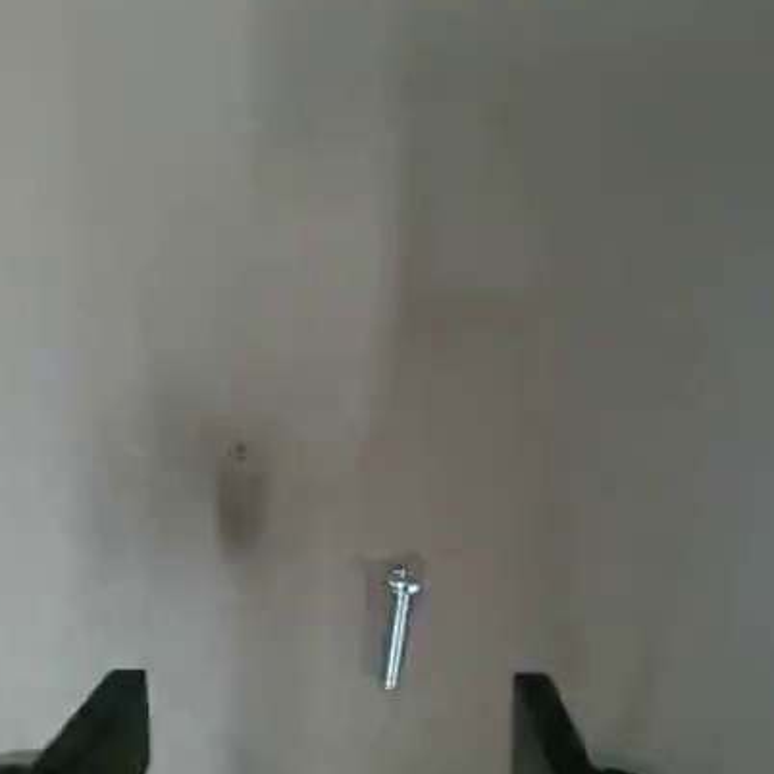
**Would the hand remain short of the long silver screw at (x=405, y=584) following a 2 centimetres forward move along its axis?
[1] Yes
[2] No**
1

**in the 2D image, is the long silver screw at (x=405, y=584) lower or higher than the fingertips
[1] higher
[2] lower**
1

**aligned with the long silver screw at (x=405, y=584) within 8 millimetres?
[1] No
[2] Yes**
1

